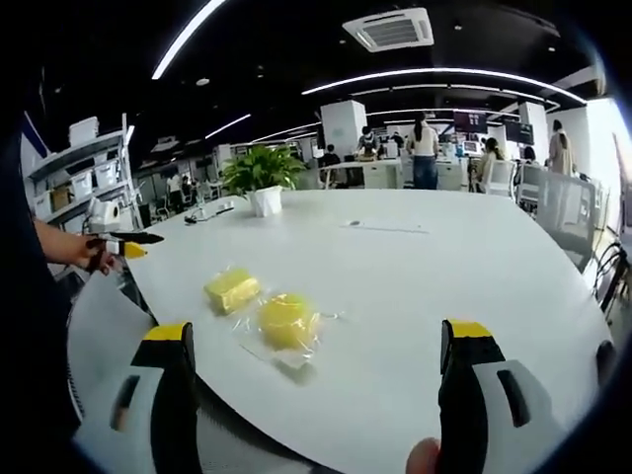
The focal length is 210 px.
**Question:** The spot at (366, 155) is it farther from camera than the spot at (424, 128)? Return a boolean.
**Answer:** true

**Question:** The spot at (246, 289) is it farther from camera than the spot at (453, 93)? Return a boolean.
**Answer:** false

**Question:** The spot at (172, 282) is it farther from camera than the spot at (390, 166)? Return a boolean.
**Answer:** false

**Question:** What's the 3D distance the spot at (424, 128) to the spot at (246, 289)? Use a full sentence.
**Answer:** A straight line from the spot at (424, 128) to the spot at (246, 289) would be 9.2 feet long.

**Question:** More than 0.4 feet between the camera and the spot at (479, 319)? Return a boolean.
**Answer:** true

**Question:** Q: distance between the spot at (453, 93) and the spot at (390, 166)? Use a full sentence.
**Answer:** Measured in 3D, the distance from the spot at (453, 93) to the spot at (390, 166) is 11.2 feet.

